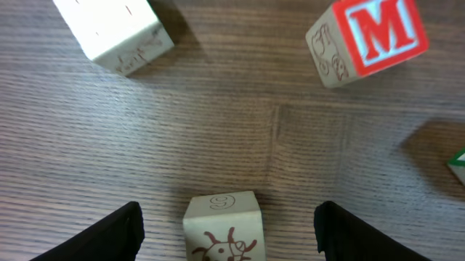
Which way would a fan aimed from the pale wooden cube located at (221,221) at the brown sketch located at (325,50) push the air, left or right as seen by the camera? right
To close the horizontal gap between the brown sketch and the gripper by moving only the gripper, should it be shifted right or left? right
